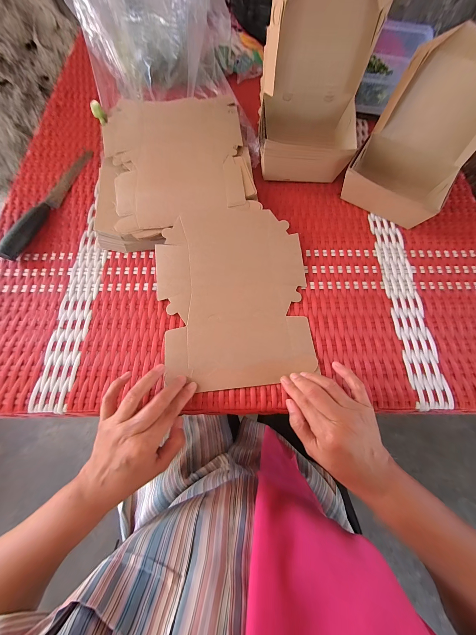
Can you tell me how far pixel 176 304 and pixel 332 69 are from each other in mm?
404

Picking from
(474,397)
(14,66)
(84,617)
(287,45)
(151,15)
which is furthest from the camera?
(14,66)

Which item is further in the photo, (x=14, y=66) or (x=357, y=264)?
(x=14, y=66)

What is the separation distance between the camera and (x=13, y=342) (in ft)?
0.979

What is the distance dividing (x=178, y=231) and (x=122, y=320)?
0.501 feet

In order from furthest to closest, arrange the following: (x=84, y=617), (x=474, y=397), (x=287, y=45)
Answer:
(x=287, y=45), (x=474, y=397), (x=84, y=617)

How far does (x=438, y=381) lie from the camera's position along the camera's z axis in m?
0.289

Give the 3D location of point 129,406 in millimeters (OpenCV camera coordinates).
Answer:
(-114, 93, 239)

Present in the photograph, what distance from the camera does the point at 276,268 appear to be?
0.336 metres

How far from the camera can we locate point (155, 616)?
0.560 ft

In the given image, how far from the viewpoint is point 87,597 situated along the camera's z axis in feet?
0.557

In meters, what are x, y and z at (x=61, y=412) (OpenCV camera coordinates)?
(-0.213, 0.114, 0.275)

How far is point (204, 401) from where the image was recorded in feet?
0.919

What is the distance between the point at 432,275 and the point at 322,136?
295 mm

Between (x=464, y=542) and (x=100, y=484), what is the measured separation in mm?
372

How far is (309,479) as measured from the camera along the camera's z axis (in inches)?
15.21

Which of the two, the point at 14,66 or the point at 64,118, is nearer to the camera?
the point at 64,118

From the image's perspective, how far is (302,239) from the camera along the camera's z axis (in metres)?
0.369

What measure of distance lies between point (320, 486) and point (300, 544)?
0.198m

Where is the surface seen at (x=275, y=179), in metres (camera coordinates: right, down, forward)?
(0.065, -0.240, 0.395)

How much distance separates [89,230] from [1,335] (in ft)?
0.634

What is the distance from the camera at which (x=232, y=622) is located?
0.158m
